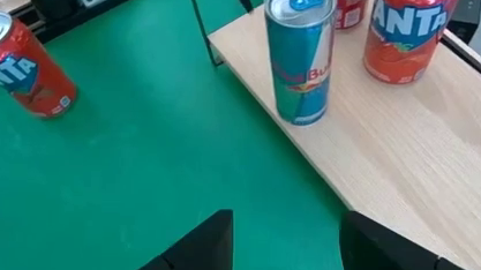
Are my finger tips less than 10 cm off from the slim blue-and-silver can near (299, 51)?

No

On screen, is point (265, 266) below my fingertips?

Yes

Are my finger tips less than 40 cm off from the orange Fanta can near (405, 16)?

Yes

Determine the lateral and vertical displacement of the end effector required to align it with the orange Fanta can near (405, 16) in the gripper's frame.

Right: 11.2 cm / up: 6.1 cm

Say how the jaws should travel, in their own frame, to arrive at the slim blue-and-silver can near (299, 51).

Right: 2.5 cm / up: 3.5 cm / forward: 19.9 cm

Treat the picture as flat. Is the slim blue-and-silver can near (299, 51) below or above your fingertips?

Above

